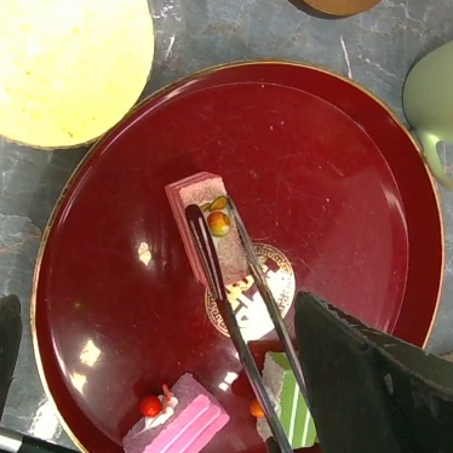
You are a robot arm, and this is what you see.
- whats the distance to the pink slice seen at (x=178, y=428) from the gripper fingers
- 184 mm
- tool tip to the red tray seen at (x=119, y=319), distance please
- 162 mm
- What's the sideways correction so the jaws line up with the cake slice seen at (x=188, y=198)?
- right by 17 mm
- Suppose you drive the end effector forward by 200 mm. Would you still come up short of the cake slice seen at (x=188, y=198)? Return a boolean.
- false
